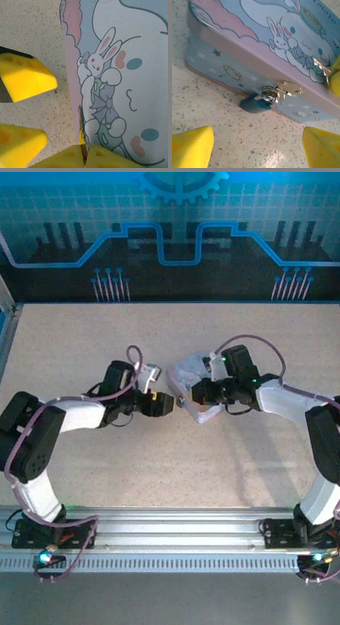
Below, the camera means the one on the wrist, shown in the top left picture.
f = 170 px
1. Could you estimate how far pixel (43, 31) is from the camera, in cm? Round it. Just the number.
26
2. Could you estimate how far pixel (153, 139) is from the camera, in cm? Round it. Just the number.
8
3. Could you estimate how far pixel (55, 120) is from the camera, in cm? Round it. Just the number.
22
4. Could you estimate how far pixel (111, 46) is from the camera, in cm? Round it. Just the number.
10
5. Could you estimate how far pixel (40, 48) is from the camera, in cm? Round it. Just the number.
26
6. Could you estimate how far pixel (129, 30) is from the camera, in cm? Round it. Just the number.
9
